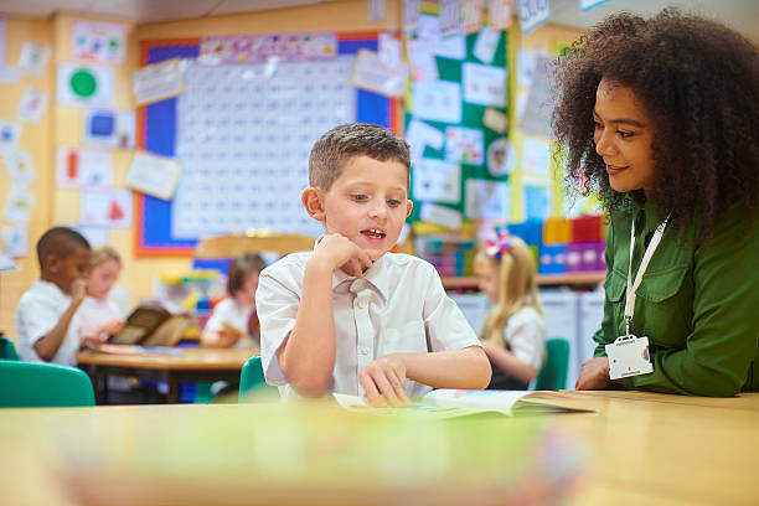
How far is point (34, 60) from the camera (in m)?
5.711
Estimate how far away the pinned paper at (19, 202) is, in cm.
561.7
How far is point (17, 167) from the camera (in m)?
5.652
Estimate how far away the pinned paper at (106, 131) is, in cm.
572.3
